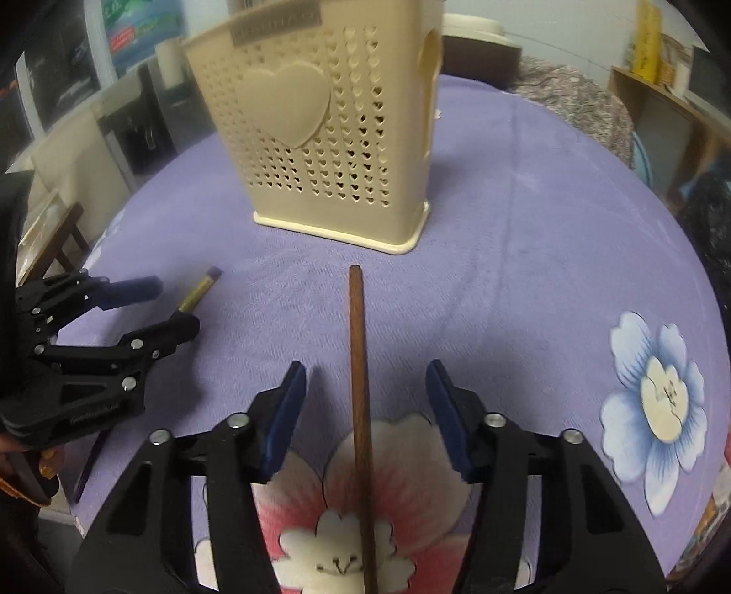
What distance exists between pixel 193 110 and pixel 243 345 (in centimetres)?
92.8

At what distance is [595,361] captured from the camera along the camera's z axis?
120 mm

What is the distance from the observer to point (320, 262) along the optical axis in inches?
6.95

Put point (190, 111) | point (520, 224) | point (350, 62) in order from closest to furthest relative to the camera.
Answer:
1. point (350, 62)
2. point (520, 224)
3. point (190, 111)

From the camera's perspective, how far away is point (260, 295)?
16.6 cm

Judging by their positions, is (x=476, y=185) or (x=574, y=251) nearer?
(x=574, y=251)

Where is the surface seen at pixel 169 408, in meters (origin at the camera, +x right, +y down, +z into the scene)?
(-0.115, 0.067, 0.125)

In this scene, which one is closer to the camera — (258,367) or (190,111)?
(258,367)

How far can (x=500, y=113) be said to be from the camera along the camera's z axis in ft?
1.03

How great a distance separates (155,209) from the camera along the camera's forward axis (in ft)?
0.82

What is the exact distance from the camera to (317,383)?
13.2cm

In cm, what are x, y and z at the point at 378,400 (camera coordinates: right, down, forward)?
(0.6, 4.9, 12.5)

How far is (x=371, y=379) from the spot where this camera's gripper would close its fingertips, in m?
0.005

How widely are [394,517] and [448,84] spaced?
56.5 cm

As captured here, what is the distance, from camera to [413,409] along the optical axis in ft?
0.40

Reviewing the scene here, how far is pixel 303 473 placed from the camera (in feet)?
0.35

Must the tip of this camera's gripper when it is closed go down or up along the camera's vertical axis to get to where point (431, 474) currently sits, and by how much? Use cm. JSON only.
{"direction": "down", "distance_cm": 4.2}

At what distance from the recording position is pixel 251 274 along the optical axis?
17.7cm

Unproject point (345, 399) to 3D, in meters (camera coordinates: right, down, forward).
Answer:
(-0.010, 0.049, 0.126)

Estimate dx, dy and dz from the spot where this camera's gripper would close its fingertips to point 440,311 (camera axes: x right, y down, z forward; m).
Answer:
(0.039, -0.027, 0.020)

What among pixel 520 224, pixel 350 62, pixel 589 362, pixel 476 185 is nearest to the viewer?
pixel 350 62

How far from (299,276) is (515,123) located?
0.36 m

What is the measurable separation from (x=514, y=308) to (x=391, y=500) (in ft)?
0.39

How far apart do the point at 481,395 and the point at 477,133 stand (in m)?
0.30

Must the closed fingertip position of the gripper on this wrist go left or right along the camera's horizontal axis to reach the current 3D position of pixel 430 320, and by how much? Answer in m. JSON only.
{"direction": "right", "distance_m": 0.033}

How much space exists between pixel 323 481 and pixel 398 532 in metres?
0.04
